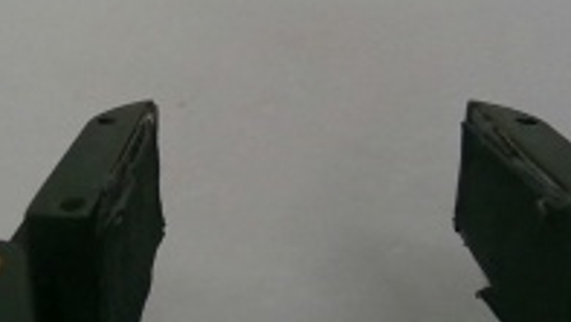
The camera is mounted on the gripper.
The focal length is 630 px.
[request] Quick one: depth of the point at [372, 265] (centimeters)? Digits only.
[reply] 12.9
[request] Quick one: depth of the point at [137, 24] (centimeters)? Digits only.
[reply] 16.6
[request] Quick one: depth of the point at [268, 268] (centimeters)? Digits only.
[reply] 13.0
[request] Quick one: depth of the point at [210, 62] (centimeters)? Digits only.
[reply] 15.7
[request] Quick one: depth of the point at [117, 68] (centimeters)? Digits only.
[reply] 15.9
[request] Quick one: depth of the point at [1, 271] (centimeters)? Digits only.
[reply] 6.8
